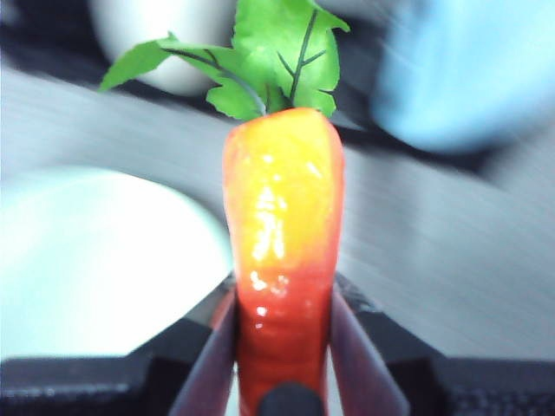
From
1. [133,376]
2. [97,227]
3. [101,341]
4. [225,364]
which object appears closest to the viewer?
[133,376]

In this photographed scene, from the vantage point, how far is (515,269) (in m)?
0.224

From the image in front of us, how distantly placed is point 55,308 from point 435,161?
0.260 m

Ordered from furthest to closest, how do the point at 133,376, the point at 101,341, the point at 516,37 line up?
the point at 101,341 > the point at 516,37 > the point at 133,376

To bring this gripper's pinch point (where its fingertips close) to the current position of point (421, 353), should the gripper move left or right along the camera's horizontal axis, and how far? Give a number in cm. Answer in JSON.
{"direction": "right", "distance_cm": 2.9}

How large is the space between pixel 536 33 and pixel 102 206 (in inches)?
10.36

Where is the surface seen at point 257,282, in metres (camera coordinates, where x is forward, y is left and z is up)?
(0.107, 0.007, -0.021)

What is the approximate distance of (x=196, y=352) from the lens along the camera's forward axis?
0.275 feet

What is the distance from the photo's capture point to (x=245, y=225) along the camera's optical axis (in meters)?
0.109

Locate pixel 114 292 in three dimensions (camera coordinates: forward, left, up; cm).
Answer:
(24.4, 10.5, -5.3)

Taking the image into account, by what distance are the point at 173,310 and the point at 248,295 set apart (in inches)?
5.68

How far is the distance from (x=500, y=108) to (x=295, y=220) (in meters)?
0.130

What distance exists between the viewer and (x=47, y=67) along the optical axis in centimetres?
32.3

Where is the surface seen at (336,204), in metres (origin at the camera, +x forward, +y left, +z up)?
(0.114, -0.015, 0.001)

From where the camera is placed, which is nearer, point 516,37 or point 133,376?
point 133,376

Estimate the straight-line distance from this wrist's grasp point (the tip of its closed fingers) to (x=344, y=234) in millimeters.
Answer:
117

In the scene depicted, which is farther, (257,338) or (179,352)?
(257,338)

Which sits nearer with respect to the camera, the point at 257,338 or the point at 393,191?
the point at 257,338

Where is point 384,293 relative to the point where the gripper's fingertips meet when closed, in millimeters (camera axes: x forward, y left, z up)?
(92, -58, -24)

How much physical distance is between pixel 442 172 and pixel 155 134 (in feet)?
0.680

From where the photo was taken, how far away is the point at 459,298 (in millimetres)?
220

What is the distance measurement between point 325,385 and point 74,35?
12.17 inches

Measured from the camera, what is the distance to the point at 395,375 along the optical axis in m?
0.079

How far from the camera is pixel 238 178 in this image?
113 mm

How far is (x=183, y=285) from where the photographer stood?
0.795 ft

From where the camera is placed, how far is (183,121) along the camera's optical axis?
300mm

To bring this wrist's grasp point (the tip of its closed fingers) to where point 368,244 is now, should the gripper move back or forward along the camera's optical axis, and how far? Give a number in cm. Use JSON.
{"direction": "forward", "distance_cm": 10.5}
